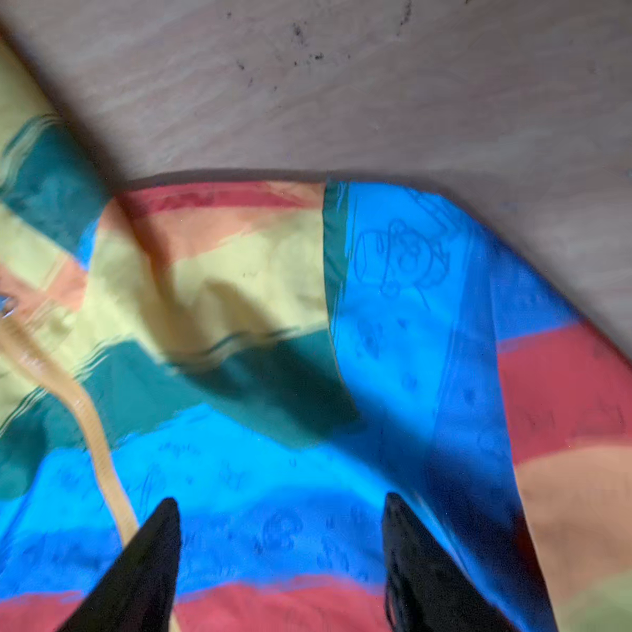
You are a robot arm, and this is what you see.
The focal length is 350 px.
Sideways move to line up with the jacket @ <224, 383>, please.

Left: 2.3 centimetres

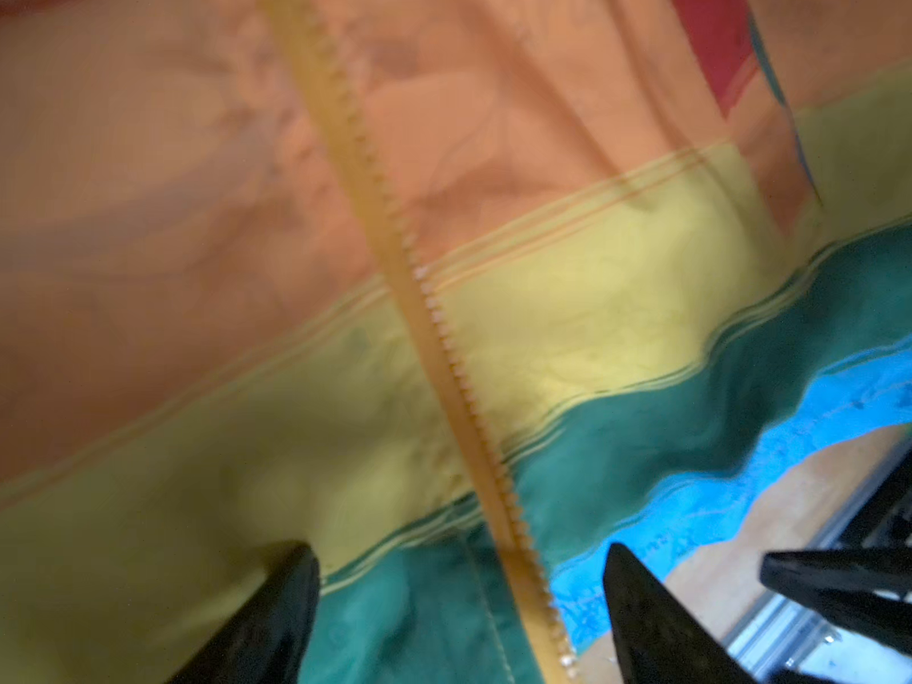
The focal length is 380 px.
Sideways move to line up with the zipper @ <424, 296>, please.

Left: 0.6 centimetres

